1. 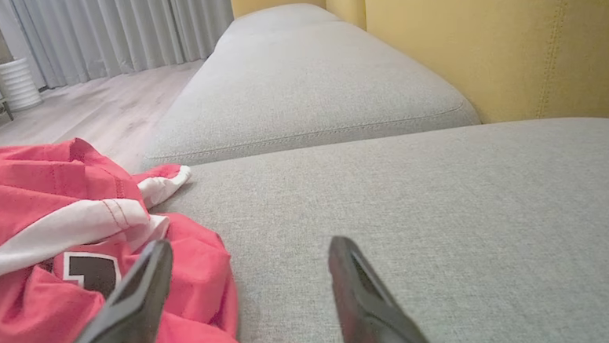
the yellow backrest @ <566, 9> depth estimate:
51 cm
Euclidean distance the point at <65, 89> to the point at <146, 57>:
82 cm
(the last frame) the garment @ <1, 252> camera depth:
17 cm
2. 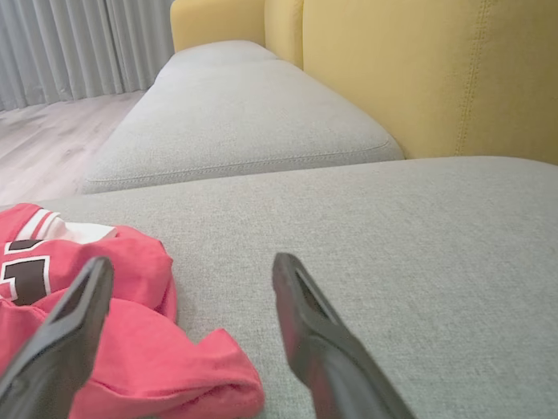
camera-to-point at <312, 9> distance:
139 cm
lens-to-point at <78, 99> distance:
343 cm
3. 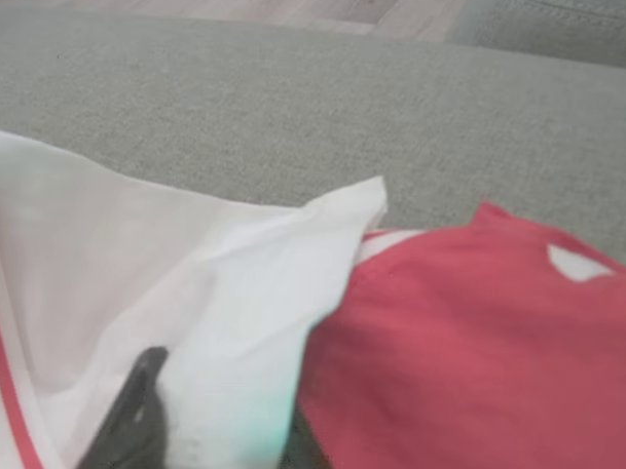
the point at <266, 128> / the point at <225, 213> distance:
9 cm
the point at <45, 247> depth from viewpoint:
11 cm
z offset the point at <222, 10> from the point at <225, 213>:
110 cm
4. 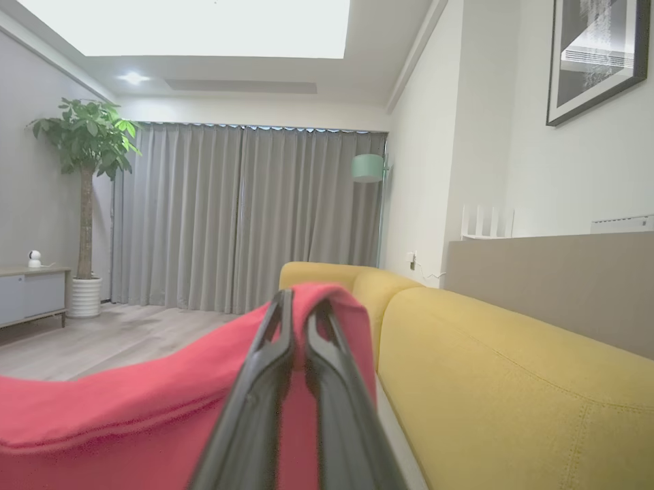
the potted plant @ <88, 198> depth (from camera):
291 cm
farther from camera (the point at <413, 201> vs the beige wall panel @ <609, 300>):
the point at <413, 201>
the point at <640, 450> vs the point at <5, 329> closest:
the point at <640, 450>
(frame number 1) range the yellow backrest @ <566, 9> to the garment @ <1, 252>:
61 cm
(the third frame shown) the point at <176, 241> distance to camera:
13 cm
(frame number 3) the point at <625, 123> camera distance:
21 cm
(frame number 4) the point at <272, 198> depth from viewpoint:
365 cm
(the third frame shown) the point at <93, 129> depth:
23 cm
